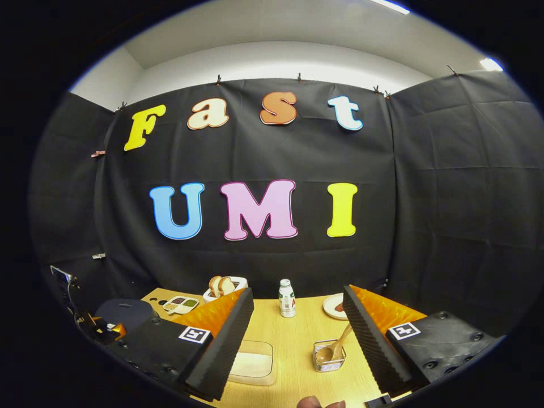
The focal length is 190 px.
<question>In this photo, does the small divided dish at (180, 305) lie less than 100 centimetres from the point the shot was taken from?</question>
<answer>yes</answer>
<question>Please tell me the depth of the point at (226, 290) as seen from the camera. Measure in centimeters. Tell me briefly.</question>
<answer>Somewhere near 58.4 centimetres.</answer>
<question>what depth is the point at (364, 141) at
Measure in centimeters. Tell me briefly.</question>
<answer>Looks like 92.2 centimetres.</answer>
